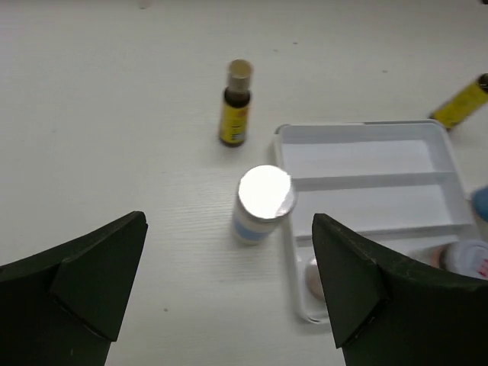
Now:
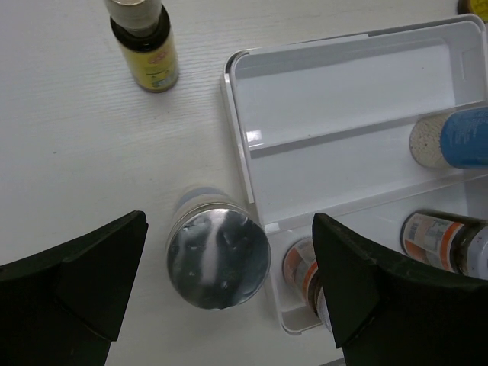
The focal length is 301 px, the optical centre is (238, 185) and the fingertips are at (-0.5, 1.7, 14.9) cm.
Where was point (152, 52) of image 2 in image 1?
[240, 109]
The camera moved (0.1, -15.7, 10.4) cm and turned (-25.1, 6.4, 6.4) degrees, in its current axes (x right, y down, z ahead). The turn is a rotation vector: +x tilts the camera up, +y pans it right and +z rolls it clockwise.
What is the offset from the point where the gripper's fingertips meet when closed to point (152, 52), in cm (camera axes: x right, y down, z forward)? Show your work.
In image 1: (240, 109)
Lens distortion: small
With the camera's turn undone = (240, 109) rotated by (25.1, -6.4, -6.4) degrees = (182, -60)
Disparity in y = -60 - 52 = -112 px
Pixels from centre = -60 - 185 = -245 px
Depth = (focal length × move down - pixels from centre × move ahead) / disparity = (301 × (-15.7) - (-245) × 10.4) / (-112) = (-4725.7 - (-2548)) / (-112) = -2177.7 / (-112) = 19.4 cm
Right of the camera = (x - centre x) × depth / focal length = (152 - 238) × 19.4 / 301 = -5.5 cm
Down from the camera = (y - centre y) × depth / focal length = (52 - 185) × 19.4 / 301 = -8.6 cm
From the fingertips = (right, down, depth) - fingertips = (-5.5, -8.6, 19.4) - (-0.5, 1.7, 14.9) = (-5.0, -10.3, 4.5) cm
Between the fingers? no
